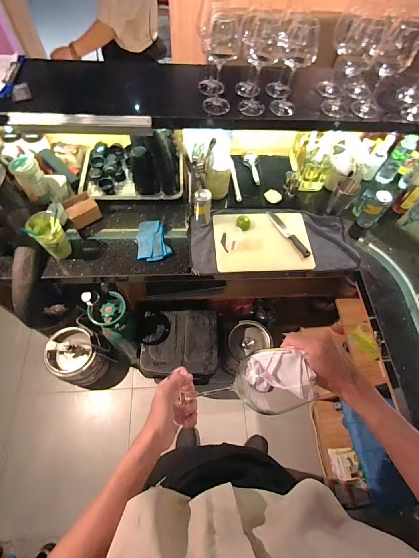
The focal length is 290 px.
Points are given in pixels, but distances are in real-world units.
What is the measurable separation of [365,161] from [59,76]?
5.651ft

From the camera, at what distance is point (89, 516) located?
37.8 centimetres

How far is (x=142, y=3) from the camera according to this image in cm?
117.7

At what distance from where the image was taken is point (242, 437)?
4.468 ft

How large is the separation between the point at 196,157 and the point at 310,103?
1.335ft

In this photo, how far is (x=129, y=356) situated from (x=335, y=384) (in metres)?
1.11

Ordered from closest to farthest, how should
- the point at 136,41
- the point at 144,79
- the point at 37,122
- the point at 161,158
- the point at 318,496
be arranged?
the point at 318,496 < the point at 37,122 < the point at 161,158 < the point at 136,41 < the point at 144,79

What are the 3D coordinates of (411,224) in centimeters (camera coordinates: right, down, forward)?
(89.2, -24.1, 125.8)

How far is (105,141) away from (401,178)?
1.21 metres

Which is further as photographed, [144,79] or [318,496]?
[144,79]

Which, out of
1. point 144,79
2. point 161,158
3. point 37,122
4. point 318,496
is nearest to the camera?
point 318,496

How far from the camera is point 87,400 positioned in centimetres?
142.8

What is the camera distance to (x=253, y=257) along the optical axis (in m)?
1.05

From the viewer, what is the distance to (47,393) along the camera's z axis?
142.3 cm

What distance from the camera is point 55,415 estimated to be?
1.38m

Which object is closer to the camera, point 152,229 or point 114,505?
point 114,505

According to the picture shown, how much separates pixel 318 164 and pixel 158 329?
0.92 metres

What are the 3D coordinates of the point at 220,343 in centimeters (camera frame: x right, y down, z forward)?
(5.3, 30.1, 133.7)

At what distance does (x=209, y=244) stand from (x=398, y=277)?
941 millimetres

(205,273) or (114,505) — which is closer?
(114,505)

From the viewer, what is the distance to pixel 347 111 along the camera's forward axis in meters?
0.89

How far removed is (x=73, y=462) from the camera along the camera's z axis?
4.266 feet

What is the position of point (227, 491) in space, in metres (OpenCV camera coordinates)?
(0.025, 0.286, 0.385)
